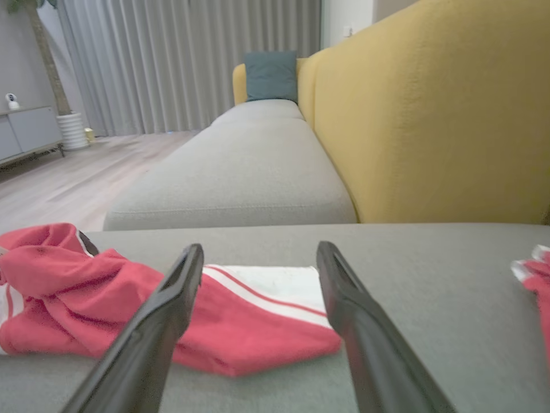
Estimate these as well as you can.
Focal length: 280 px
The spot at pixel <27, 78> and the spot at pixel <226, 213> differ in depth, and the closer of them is the spot at pixel <226, 213>.
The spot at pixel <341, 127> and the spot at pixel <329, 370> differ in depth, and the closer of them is the spot at pixel <329, 370>.
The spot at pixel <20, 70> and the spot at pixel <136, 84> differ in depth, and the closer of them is the spot at pixel <20, 70>.
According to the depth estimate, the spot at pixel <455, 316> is 229 millimeters from the camera.
